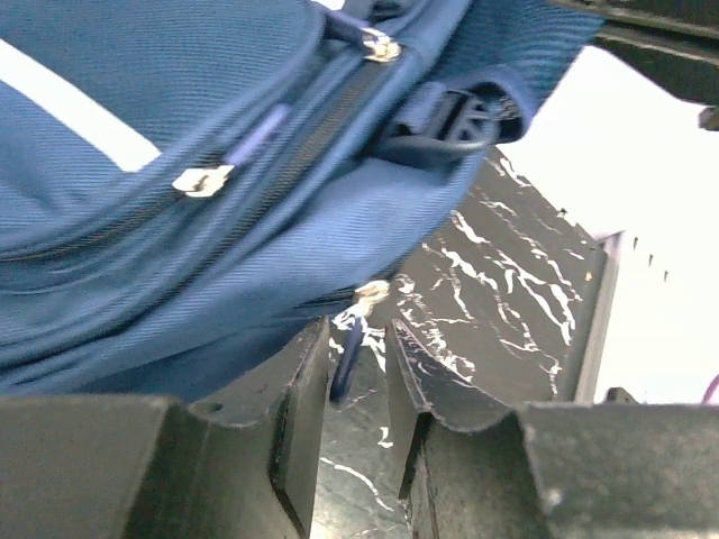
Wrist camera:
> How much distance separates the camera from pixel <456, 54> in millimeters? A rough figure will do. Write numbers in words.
One hundred seventy-one millimetres.
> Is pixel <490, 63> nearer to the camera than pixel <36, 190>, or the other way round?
Pixel <36, 190>.
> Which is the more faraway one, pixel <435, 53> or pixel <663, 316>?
Pixel <663, 316>.
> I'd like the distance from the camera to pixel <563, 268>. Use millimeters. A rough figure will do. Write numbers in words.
Four hundred nineteen millimetres.
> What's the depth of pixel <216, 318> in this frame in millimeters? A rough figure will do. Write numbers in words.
One hundred twenty-five millimetres.
